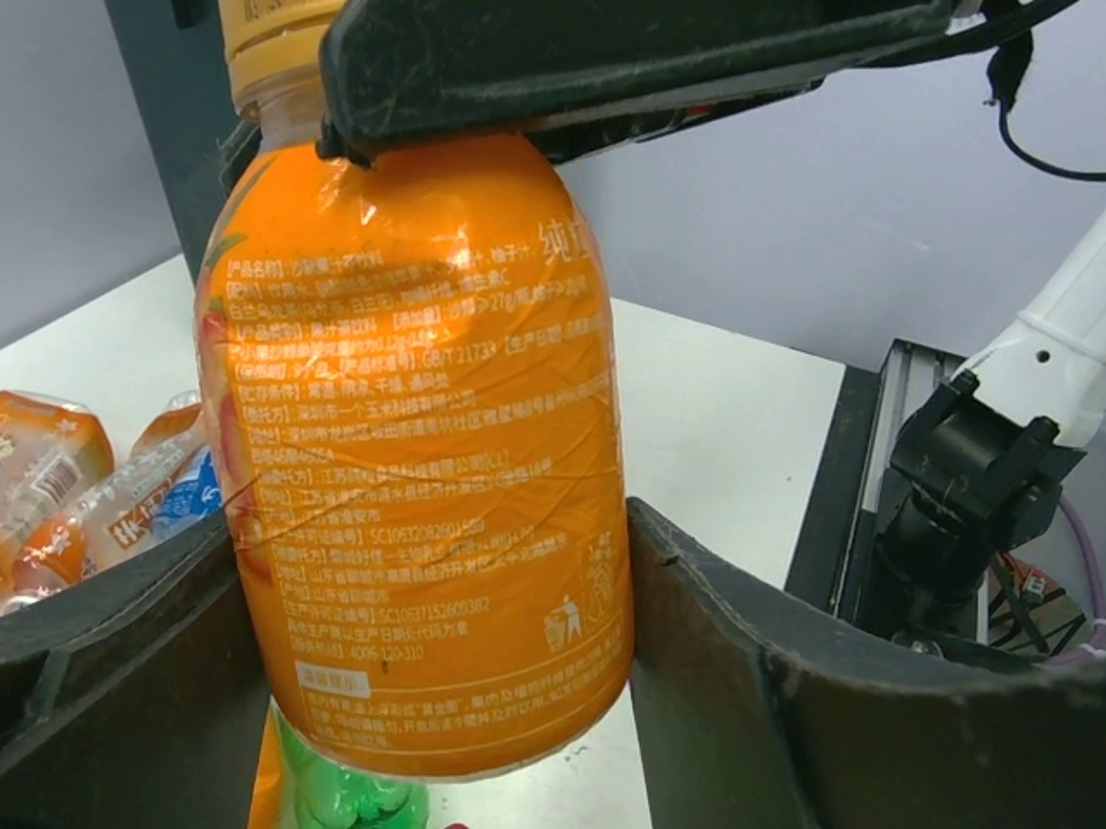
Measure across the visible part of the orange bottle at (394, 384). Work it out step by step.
Real size: about 5.7 cm
Opposite edges: (204, 399), (612, 368)
Apparent size = sqrt((612 - 204)^2 + (399 - 368)^2) = 409 px
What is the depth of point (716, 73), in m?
0.092
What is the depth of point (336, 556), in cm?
9.7
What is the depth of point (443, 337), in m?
0.090
